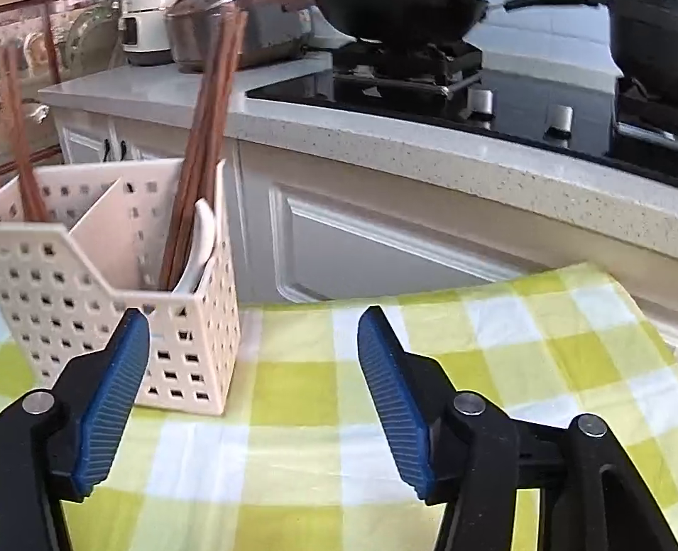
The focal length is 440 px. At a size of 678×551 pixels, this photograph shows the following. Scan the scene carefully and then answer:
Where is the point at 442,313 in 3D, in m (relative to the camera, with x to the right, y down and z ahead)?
(0.087, 0.033, 0.361)

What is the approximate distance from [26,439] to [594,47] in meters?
1.014

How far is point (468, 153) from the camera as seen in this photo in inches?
16.06

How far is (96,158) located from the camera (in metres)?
0.907

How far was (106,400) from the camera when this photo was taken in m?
0.078

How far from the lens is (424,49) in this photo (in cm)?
60.2

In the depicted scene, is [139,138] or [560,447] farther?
[139,138]

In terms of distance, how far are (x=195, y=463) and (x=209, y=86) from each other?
0.226 meters

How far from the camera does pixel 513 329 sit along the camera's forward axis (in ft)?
1.118

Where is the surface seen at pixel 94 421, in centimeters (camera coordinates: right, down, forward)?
(-4.4, 2.9, 7.0)

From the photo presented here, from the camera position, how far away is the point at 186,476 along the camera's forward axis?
232mm

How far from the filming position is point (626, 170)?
1.243 ft

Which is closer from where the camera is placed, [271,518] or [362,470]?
[271,518]

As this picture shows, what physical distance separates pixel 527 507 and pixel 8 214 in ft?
1.205

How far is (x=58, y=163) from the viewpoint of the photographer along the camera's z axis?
118.5 cm

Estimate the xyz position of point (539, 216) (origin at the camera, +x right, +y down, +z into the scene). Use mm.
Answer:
(204, -51, 404)

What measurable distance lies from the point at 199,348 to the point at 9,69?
0.734ft

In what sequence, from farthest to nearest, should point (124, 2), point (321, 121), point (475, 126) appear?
point (124, 2), point (321, 121), point (475, 126)

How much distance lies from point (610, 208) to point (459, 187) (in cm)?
15.6

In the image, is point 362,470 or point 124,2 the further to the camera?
point 124,2

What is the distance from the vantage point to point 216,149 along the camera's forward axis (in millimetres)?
233

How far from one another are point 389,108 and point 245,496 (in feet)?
1.524

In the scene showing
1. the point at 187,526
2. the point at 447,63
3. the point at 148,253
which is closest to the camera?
the point at 187,526
